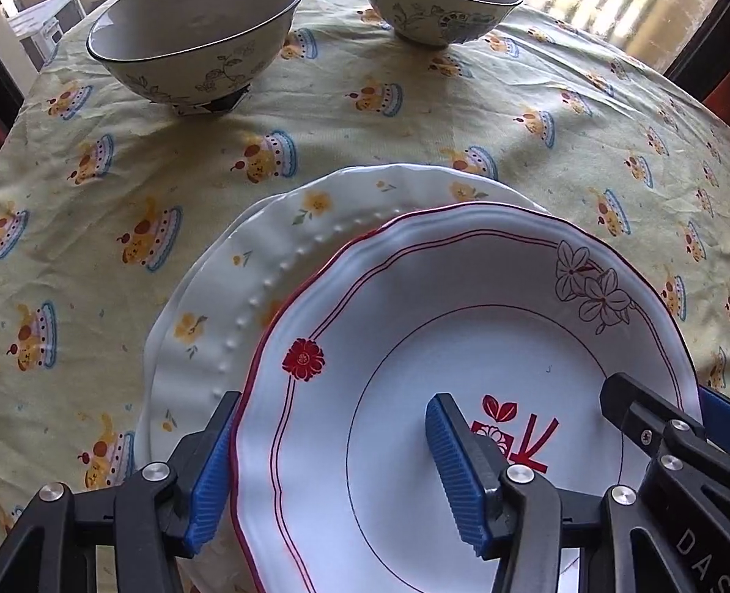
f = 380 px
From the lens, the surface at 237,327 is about 12 centimeters away.
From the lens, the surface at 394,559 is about 10 centimeters away.
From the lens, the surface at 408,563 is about 10 centimeters away.
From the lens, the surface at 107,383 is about 14 centimeters away.
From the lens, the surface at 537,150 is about 22 centimeters away.
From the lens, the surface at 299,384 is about 11 centimeters away.
